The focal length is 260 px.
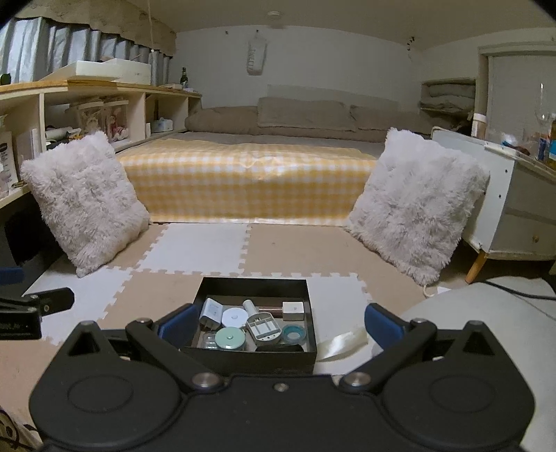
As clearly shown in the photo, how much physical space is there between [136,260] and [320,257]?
1.650 feet

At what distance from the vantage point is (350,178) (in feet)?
2.53

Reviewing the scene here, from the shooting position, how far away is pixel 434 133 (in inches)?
27.86

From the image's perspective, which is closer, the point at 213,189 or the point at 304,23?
the point at 213,189

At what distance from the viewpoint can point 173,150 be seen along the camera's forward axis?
32.12 inches

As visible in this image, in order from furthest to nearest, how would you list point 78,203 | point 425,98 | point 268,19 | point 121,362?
point 425,98, point 268,19, point 78,203, point 121,362

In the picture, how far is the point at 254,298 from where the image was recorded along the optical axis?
49.4 cm

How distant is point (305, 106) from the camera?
5.944 ft

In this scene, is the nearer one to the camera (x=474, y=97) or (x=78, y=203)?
(x=78, y=203)

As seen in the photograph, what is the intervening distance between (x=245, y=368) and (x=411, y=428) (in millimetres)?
348

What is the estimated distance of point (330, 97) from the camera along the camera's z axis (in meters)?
1.91

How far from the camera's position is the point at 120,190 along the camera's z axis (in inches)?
25.78

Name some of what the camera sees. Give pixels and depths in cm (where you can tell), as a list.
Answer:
- white round puck (235,317): 44.7 cm
- low bed (250,174): 75.1 cm
- white cabinet (521,195)
- white tube (249,307): 47.0 cm
- white charger plug (211,313): 42.8 cm
- grey battery holder (264,329): 43.2 cm

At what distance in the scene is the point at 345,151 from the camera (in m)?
1.01

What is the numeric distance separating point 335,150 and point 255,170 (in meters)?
0.44

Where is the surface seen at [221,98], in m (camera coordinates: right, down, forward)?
(-0.519, -1.189, 1.878)

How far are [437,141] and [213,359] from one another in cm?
86.4

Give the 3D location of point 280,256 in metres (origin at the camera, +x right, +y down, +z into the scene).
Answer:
(-0.008, 0.040, 0.682)
